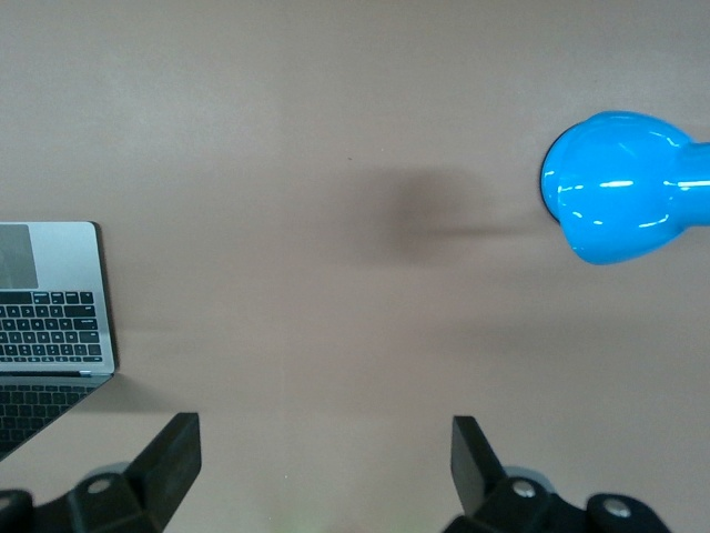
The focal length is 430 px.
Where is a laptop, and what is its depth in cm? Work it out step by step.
Location: (58, 349)
Opposite edges: (58, 222), (58, 416)
Apparent size = 416 - 222 = 194 px
Actual size: about 23.9 cm
Distance = focal length * actual size / apparent size = 430 * 23.9 / 194 = 53.0 cm
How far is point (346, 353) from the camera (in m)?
0.591
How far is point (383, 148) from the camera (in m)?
0.533
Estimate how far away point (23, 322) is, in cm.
57.2
